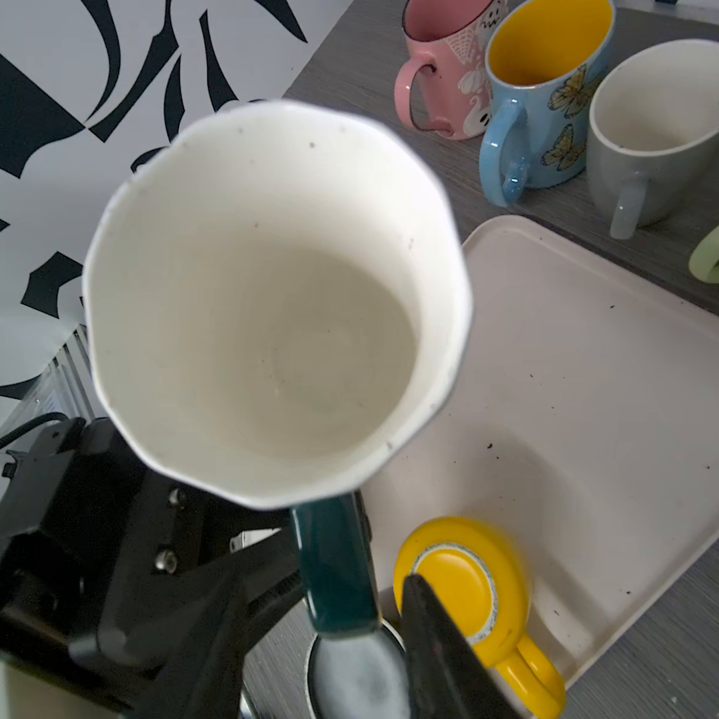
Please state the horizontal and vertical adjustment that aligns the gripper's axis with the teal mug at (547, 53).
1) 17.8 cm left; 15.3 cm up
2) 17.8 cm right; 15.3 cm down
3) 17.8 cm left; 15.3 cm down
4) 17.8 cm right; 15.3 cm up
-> 4) 17.8 cm right; 15.3 cm up
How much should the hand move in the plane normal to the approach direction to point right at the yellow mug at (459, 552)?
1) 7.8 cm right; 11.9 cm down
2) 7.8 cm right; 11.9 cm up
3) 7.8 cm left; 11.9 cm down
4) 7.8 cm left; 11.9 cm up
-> 1) 7.8 cm right; 11.9 cm down
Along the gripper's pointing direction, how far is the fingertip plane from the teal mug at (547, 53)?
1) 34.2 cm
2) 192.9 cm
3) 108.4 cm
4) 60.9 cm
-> 1) 34.2 cm
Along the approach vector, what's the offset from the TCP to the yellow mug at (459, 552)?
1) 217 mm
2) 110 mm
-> 2) 110 mm
